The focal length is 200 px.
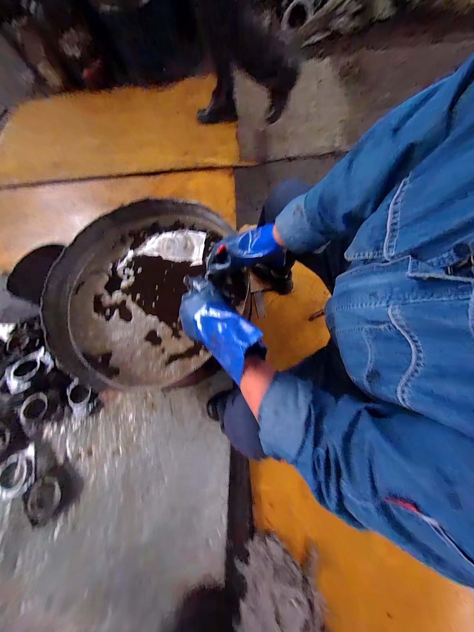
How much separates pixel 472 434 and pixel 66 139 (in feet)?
6.29

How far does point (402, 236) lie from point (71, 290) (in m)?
0.78

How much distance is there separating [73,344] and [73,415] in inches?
16.78

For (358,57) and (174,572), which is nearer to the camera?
(174,572)

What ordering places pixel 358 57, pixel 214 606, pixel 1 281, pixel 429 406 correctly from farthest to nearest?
pixel 358 57 → pixel 1 281 → pixel 214 606 → pixel 429 406

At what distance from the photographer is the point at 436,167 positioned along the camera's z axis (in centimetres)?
18.9

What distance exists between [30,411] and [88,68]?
2195mm

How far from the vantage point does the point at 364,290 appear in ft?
0.86

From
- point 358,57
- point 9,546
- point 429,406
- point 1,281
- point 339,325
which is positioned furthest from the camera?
point 358,57

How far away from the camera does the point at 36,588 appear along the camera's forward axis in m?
0.61

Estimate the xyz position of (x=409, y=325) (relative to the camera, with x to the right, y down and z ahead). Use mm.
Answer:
(177, 10, 204)

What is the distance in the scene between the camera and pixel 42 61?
1333mm

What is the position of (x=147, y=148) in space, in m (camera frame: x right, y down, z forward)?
(-0.553, -1.033, 1.226)

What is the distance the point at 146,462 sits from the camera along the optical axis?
728 millimetres

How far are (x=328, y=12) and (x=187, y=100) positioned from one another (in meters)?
0.99

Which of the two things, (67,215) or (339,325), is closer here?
(339,325)

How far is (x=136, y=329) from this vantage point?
57.0cm

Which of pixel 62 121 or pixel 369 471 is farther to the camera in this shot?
pixel 62 121

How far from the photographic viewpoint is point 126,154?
49.35 inches

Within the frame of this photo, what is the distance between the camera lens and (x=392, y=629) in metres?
0.58

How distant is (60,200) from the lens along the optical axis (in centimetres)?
118.2

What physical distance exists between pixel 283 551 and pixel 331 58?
2548 millimetres

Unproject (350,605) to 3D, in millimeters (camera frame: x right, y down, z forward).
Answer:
(354, 902, 621)
